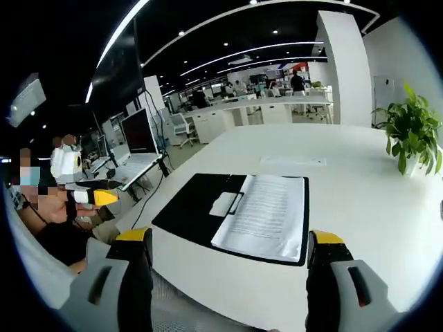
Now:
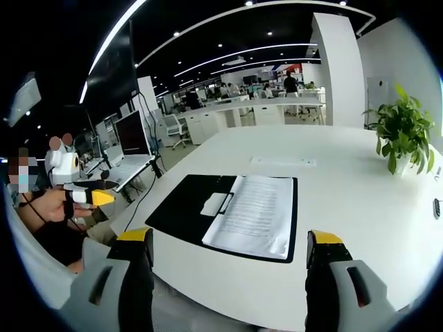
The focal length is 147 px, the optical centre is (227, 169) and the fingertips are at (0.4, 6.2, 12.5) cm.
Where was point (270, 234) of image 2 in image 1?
[282, 236]
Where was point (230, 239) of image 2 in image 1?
[240, 241]
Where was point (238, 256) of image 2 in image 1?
[248, 259]
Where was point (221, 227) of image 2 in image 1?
[231, 228]
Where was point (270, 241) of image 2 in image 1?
[282, 244]
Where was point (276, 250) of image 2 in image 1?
[289, 252]
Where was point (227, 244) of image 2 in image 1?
[237, 246]
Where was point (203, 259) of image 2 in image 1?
[211, 260]
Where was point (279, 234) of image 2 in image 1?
[291, 237]
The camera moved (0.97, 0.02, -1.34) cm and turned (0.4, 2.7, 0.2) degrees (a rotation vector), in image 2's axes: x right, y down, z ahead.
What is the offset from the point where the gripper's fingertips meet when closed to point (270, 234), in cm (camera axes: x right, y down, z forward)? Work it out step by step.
Match in image 1: (282, 236)
Lens distortion: too large to triangulate
Depth ~ 31.7 cm
Right of the camera ~ 10.5 cm
Down from the camera ~ 15.6 cm
From the fingertips = (right, down, depth) - fingertips = (10.5, 15.6, 31.7) - (0.4, 6.2, 12.5) = (10.1, 9.4, 19.2) cm
Is that point where the fingertips would close? no
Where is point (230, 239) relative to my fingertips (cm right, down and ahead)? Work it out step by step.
Match in image 1: (240, 241)
Lens distortion: small
With the camera's turn undone = (240, 241) rotated by (-0.4, -2.7, -0.2) degrees = (233, 242)
Shift in x = 233 - 230 = 3 px, too small to triangulate
Depth ~ 33.0 cm
Right of the camera ~ 0.6 cm
Down from the camera ~ 17.3 cm
From the fingertips = (right, down, depth) - fingertips = (0.6, 17.3, 33.0) - (0.4, 6.2, 12.5) = (0.2, 11.1, 20.5) cm
Is that point where the fingertips would close? no
